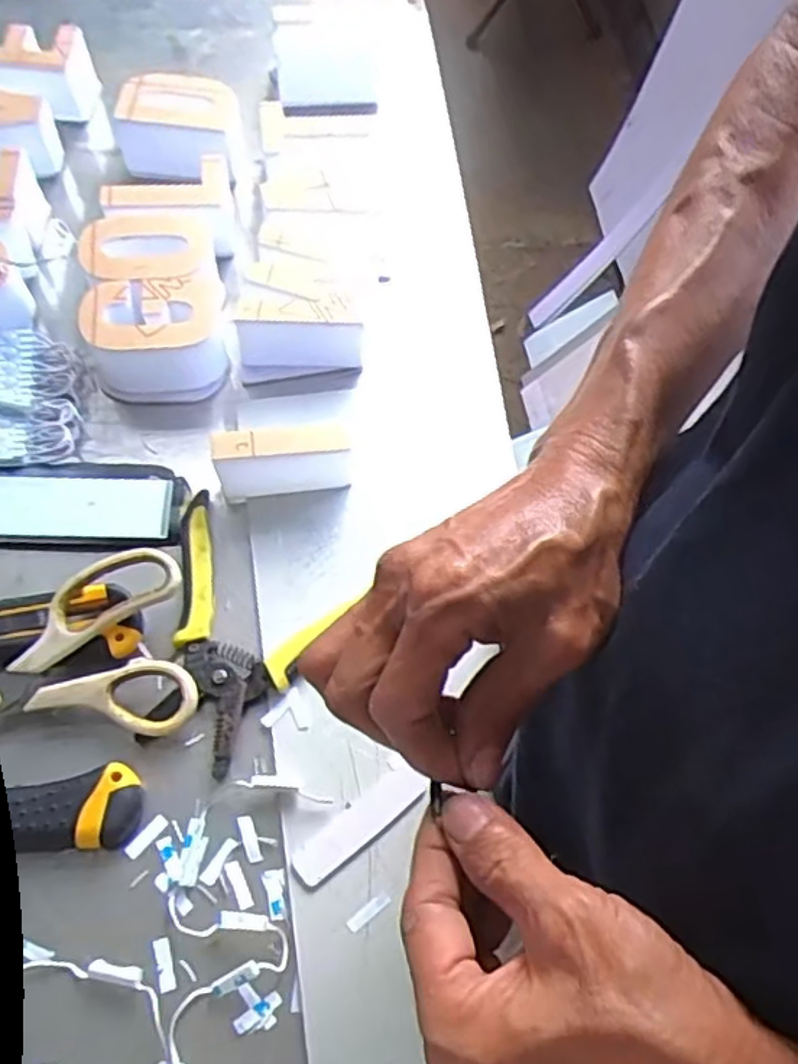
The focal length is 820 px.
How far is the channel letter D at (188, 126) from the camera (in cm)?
61.2
